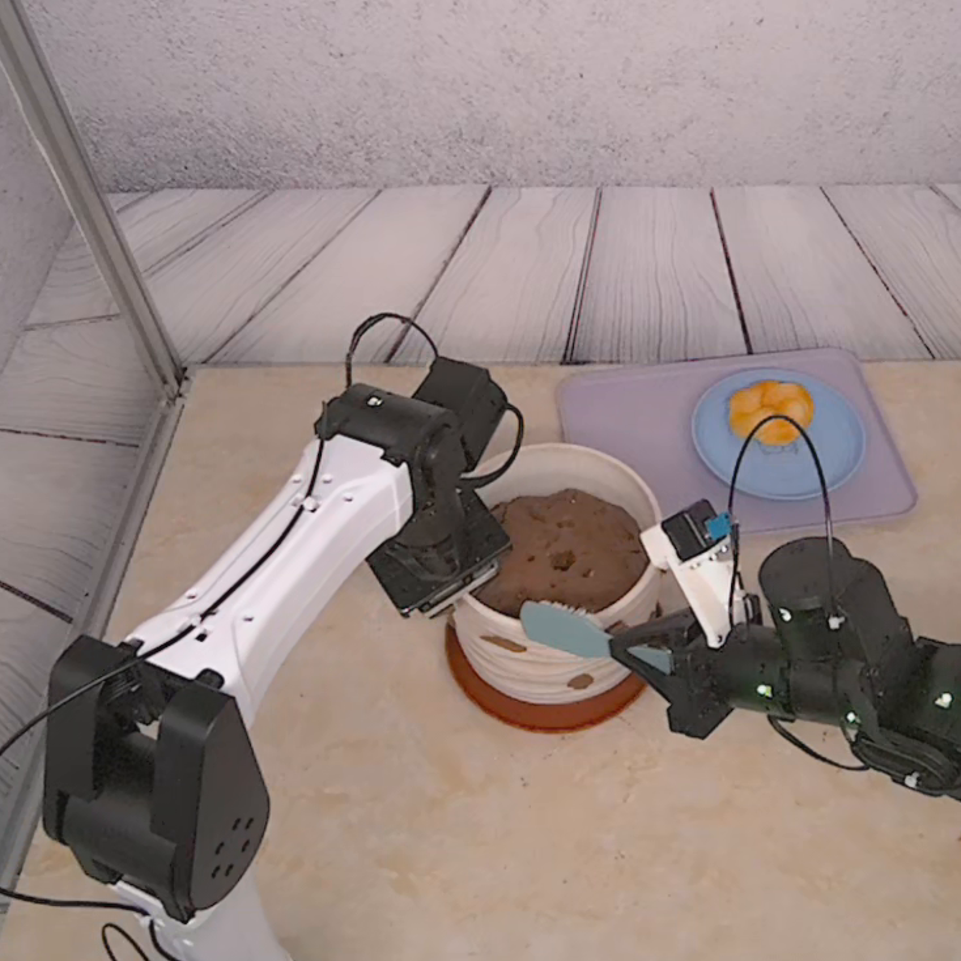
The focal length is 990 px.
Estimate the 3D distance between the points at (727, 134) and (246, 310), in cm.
61.1
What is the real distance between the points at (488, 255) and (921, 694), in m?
0.748
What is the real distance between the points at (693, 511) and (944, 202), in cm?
63.2
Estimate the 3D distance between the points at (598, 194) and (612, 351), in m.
0.233
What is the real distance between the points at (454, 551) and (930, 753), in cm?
35.0
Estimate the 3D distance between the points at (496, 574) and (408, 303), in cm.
52.0
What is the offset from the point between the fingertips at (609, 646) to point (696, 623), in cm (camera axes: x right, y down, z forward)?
5.5, -3.2, -7.8
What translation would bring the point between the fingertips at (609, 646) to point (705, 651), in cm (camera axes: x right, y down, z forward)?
6.1, -1.4, -8.4
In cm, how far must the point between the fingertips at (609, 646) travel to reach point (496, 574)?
10.9
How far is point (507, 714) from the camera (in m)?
0.917
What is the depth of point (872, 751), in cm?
56.4
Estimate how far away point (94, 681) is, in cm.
46.0
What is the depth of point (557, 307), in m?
1.205
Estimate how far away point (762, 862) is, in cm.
84.9
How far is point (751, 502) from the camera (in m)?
1.072
